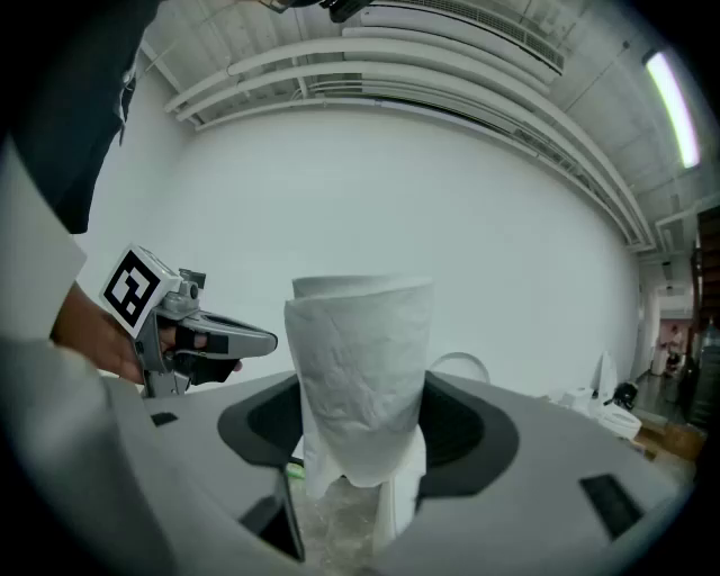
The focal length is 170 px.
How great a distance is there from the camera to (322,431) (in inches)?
3.32

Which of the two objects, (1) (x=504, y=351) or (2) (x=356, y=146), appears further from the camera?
(2) (x=356, y=146)

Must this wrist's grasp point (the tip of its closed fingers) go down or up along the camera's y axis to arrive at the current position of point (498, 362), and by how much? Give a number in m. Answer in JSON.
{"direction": "down", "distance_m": 0.373}

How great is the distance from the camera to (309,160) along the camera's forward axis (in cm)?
90.2

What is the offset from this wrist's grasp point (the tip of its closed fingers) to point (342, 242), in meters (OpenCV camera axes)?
(-0.088, -0.282, 0.739)

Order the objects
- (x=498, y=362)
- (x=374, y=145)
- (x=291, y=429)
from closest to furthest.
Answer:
(x=291, y=429), (x=498, y=362), (x=374, y=145)

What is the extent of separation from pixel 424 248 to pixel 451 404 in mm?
850

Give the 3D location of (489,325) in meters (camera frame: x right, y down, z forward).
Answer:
(0.694, 0.207, 0.777)

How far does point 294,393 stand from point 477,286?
0.971 meters

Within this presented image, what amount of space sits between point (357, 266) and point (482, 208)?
825mm

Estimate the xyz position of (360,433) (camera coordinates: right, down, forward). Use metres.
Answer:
(0.000, 0.085, 0.080)

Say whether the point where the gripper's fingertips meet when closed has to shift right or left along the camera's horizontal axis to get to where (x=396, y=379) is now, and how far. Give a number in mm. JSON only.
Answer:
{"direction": "right", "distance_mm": 26}

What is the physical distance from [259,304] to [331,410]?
36.57 inches

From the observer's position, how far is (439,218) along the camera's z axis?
0.839 meters

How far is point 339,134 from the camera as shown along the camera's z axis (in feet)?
2.995

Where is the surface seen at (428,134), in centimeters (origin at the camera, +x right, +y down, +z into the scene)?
(46.0, -105.4, 88.8)

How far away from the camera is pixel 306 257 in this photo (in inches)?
33.44

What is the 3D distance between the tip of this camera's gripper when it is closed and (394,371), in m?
0.035

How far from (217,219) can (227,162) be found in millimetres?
535

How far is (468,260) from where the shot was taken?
812 millimetres

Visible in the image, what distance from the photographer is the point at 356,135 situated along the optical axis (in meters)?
0.906

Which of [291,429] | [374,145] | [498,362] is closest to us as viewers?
[291,429]

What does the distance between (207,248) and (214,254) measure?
0.321ft

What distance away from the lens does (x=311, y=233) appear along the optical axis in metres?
0.858

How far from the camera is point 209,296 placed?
0.859 m

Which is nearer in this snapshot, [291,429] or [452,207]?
[291,429]

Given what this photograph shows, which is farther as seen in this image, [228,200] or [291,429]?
[228,200]
